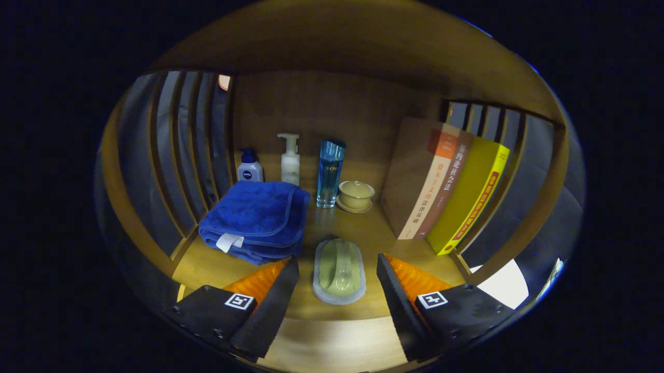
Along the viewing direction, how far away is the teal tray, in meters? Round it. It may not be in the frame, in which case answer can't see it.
can't see it
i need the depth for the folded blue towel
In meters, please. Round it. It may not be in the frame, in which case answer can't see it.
0.25
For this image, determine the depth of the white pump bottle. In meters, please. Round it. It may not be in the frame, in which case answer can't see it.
0.37
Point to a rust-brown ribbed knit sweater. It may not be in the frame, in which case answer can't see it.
can't see it
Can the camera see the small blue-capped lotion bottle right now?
yes
